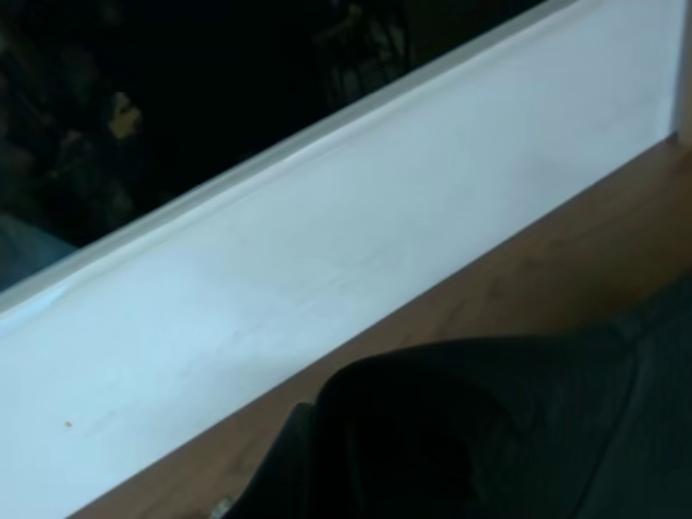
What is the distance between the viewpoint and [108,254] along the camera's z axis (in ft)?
1.968

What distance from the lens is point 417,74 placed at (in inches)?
28.85

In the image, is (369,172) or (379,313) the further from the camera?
(379,313)

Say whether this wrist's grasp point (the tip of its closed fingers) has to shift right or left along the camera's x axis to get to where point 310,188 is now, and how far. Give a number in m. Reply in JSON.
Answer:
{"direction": "left", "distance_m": 0.048}

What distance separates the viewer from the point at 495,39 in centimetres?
73.9

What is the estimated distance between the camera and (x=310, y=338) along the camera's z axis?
82.1 centimetres

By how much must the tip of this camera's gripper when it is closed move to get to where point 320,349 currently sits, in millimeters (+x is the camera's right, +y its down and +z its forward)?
(-42, 128, 749)

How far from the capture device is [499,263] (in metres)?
0.908

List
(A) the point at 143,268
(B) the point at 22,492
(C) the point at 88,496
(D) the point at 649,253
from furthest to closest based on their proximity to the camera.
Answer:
(D) the point at 649,253
(C) the point at 88,496
(B) the point at 22,492
(A) the point at 143,268

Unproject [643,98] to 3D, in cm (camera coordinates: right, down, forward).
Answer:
(58.6, -31.7, 93.3)

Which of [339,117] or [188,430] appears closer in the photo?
[339,117]

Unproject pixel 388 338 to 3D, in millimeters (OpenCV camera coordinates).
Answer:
(76, 142, 850)

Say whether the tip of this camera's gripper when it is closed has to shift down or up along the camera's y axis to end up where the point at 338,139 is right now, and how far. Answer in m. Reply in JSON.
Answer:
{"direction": "up", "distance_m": 0.207}

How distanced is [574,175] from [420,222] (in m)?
0.369

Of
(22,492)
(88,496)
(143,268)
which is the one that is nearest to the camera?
(143,268)

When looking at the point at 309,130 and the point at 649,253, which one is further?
the point at 649,253

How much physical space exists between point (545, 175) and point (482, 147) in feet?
0.605

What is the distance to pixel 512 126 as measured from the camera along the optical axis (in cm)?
81.5

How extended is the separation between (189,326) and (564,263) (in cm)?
65.9

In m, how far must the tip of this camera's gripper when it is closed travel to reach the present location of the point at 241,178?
0.589

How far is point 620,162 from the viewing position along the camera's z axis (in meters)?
0.994

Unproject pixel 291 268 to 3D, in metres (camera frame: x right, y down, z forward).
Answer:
(-0.086, 0.015, 0.739)

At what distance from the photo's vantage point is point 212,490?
0.725 m

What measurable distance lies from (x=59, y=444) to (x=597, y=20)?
1.099 m

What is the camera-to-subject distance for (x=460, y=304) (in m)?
0.859

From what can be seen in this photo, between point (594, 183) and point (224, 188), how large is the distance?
0.773 metres

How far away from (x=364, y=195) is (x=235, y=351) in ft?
1.070
